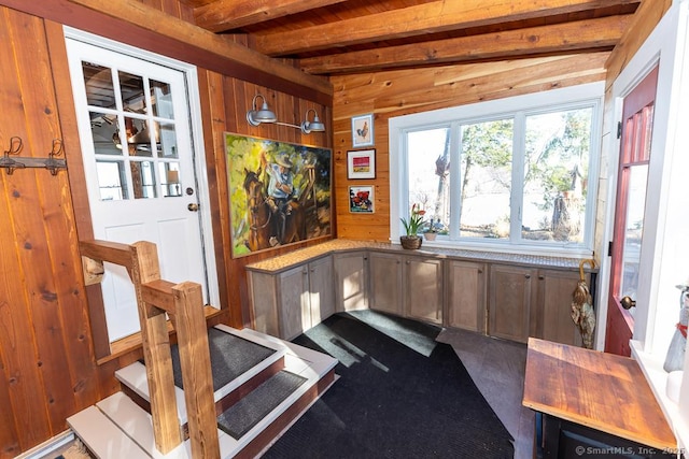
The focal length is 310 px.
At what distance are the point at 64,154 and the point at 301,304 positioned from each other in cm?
203

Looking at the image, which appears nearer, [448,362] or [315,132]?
[448,362]

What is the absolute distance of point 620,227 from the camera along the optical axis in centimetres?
196

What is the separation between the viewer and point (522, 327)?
2.69 metres

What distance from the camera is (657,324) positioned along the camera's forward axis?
1284mm

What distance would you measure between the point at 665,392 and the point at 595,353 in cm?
36

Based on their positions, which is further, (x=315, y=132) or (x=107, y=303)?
(x=315, y=132)

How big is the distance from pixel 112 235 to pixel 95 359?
2.49 ft

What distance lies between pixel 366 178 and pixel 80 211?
2.68 m

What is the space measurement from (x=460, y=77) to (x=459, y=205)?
4.12 feet

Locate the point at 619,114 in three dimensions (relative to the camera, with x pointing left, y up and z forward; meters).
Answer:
(-1.79, 0.75, 2.03)

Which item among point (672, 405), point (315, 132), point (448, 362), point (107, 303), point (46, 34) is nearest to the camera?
point (672, 405)

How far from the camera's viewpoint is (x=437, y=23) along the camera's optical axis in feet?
7.00

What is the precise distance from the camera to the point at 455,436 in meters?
1.76

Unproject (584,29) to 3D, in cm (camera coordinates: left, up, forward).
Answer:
(-167, 139, 217)

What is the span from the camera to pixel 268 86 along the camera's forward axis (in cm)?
297

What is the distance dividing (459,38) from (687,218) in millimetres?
2122

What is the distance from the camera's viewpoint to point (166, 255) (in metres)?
2.32

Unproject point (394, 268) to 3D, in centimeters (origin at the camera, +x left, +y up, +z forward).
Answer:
(-53, -41, 332)

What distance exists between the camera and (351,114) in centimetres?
372

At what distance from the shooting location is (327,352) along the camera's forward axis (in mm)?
2666

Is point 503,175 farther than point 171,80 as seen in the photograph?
Yes

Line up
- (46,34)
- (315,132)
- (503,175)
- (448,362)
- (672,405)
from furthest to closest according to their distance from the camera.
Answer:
(315,132), (503,175), (448,362), (46,34), (672,405)
